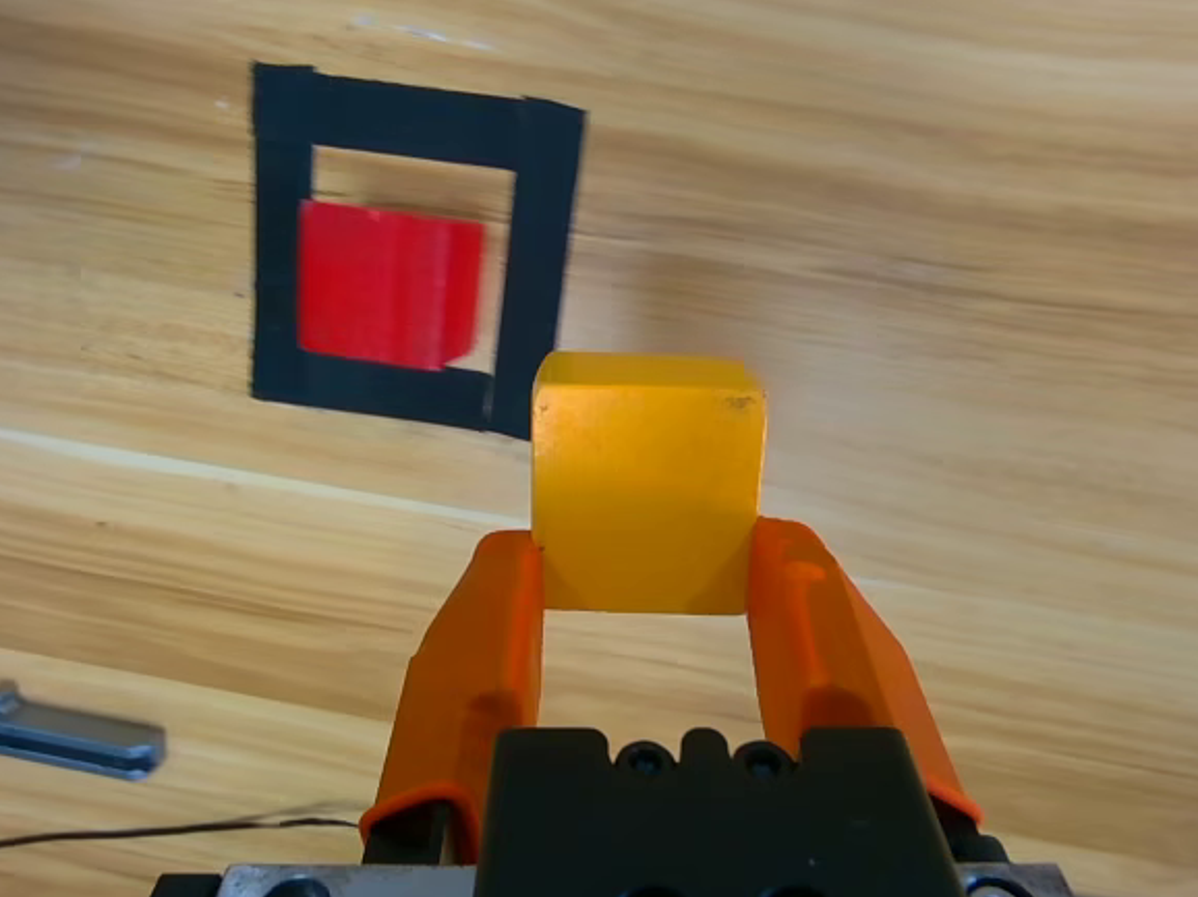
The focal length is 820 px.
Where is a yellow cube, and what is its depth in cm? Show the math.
Pixel: (645, 438)
Endpoints: (532, 479), (758, 488)
Span in the image = √((758 − 532)² + (488 − 479)²) = 226 px
True span ≈ 4.0 cm
Distance from the camera = focal length × true span ÷ span in the image = 820 × 4.0 ÷ 226 = 14.5 cm
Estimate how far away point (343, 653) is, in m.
0.30
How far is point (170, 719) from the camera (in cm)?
32.1
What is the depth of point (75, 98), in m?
0.25
